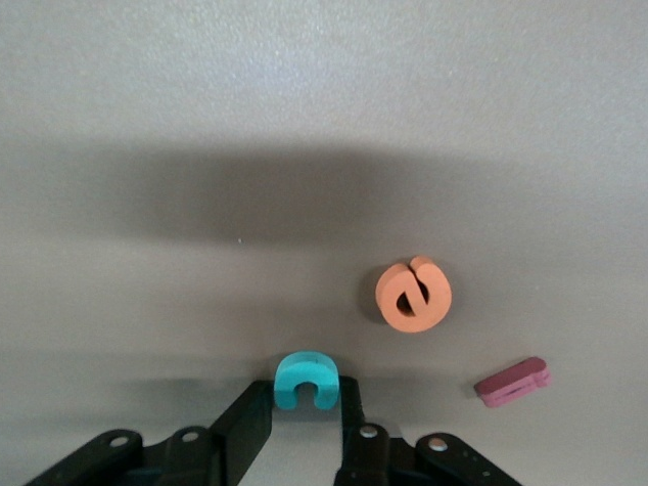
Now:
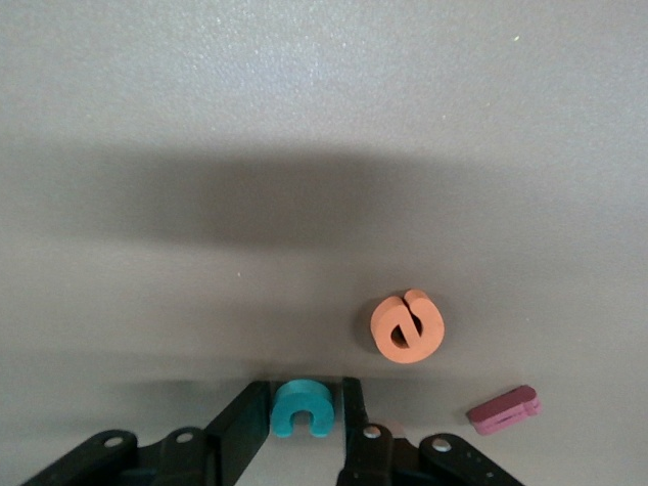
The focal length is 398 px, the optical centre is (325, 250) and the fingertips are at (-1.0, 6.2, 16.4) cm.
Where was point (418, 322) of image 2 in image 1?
[424, 289]
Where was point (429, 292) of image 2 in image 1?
[436, 259]
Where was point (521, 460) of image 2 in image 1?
[530, 435]
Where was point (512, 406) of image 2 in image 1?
[521, 378]
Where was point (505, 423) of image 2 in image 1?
[514, 394]
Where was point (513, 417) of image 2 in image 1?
[522, 389]
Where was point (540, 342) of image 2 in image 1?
[550, 311]
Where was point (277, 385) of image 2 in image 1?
[281, 360]
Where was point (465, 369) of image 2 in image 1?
[473, 340]
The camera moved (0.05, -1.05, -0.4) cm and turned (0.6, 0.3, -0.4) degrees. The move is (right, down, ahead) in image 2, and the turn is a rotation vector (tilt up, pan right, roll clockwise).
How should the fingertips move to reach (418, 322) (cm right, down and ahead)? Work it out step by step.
Same point in image 1: (424, 289)
Lens distortion: small
Corrected for the turn = (424, 289) rotated by (-0.6, -0.3, 0.4) degrees = (422, 294)
Parallax in y = 294 − 322 = -28 px
Pixels from centre = 294 − 250 = 44 px
Depth = (focal length × move down − pixels from centre × move ahead) / parallax = (398 × (-1.05) − 44 × (-0.4)) / (-28) = (-417.9 − (-17.6)) / (-28) = -400.3 / (-28) = 14.3 cm
Right of the camera = (x − centre x) × depth / focal length = (418 − 325) × 14.3 / 398 = 3.3 cm
Down from the camera = (y − centre y) × depth / focal length = (322 − 250) × 14.3 / 398 = 2.6 cm
From the fingertips = (right, down, depth) − fingertips = (3.3, 2.6, 14.3) − (-1.0, 6.2, 16.4) = (4.3, -3.6, -2.1) cm
Between the fingers? no
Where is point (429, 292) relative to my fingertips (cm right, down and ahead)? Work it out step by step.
Same point in image 1: (436, 259)
Lens distortion: small
Corrected for the turn = (436, 259) rotated by (-0.6, -0.3, 0.4) degrees = (434, 264)
Parallax in y = 264 − 292 = -28 px
Pixels from centre = 264 − 250 = 14 px
Depth = (focal length × move down − pixels from centre × move ahead) / parallax = (398 × (-1.05) − 14 × (-0.4)) / (-28) = (-417.9 − (-5.6)) / (-28) = -412.3 / (-28) = 14.7 cm
Right of the camera = (x − centre x) × depth / focal length = (429 − 325) × 14.7 / 398 = 3.8 cm
Down from the camera = (y − centre y) × depth / focal length = (292 − 250) × 14.7 / 398 = 1.6 cm
From the fingertips = (right, down, depth) − fingertips = (3.8, 1.6, 14.7) − (-1.0, 6.2, 16.4) = (4.8, -4.6, -1.7) cm
Between the fingers? no
